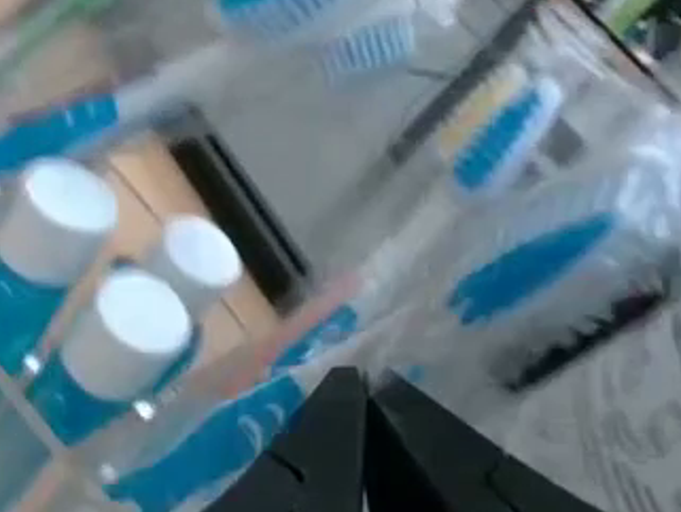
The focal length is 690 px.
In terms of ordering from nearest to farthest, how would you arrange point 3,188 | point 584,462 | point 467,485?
point 467,485
point 584,462
point 3,188

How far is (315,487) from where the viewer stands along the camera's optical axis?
0.215ft

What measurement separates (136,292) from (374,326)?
5.4 centimetres

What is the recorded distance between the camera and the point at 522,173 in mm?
144

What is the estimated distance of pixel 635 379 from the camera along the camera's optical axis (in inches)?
5.55

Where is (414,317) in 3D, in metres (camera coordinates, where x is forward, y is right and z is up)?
(0.154, 0.016, -0.014)

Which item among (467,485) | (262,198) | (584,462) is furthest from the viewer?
(262,198)

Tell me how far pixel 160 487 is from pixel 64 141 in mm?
84

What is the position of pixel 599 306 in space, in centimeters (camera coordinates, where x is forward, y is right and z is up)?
(15.0, 5.5, -1.1)

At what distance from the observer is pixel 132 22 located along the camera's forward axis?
16.1 centimetres

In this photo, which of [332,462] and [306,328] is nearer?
[332,462]

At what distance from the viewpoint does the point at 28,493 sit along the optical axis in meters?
0.16

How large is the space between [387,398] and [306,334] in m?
0.07

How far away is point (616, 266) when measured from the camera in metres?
0.14

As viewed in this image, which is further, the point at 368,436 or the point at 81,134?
the point at 81,134

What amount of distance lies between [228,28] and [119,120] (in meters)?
0.04

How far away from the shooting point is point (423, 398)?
92mm

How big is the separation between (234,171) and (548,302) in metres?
0.23

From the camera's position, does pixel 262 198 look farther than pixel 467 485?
Yes

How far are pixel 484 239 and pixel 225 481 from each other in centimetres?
8.3

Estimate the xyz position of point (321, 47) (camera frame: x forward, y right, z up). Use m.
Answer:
(0.142, -0.004, 0.043)

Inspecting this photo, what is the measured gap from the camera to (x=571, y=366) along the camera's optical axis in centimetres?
15.9

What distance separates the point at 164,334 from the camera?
0.14 m
